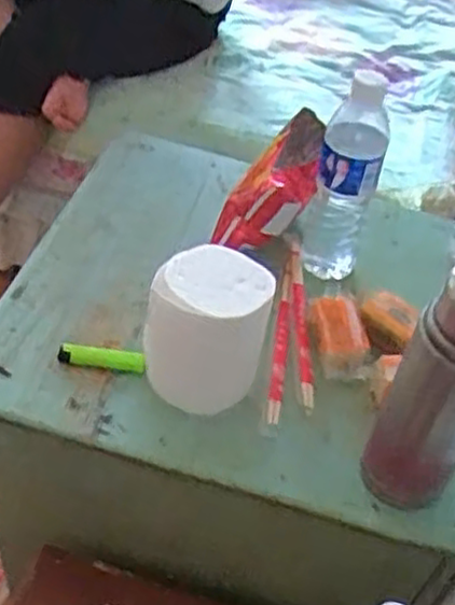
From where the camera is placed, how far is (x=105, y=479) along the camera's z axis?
74.8 centimetres

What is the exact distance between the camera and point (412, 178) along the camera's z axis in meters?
1.349

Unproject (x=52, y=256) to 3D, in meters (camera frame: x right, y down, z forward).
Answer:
(-0.190, -0.048, 0.870)

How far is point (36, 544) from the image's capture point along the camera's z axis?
87.3 centimetres

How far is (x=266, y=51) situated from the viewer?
1585 mm

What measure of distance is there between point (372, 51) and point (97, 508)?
1158 mm

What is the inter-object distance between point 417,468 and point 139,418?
0.823 ft

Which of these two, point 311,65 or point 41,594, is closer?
point 41,594

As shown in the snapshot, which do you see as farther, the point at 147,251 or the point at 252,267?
the point at 147,251

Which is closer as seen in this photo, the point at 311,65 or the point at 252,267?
the point at 252,267

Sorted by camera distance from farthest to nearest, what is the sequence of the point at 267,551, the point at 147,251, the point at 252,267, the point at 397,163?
the point at 397,163 > the point at 147,251 > the point at 267,551 > the point at 252,267

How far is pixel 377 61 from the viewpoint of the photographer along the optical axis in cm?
162.1

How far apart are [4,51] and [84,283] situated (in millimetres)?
876

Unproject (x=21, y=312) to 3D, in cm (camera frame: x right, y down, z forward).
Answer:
(-20.4, 1.2, 78.8)

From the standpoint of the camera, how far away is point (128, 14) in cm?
151.7

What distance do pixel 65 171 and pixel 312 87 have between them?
48.3 cm

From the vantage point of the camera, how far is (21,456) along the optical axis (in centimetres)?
76.6

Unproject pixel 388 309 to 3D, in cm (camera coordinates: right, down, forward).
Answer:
(15.9, 0.8, 77.4)

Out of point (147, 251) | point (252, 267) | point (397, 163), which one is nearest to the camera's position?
point (252, 267)

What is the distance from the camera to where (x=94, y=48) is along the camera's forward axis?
1556 millimetres

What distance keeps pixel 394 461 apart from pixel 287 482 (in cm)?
10.0

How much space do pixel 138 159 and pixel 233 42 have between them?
0.716 metres

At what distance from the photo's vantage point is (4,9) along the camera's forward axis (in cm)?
153.7
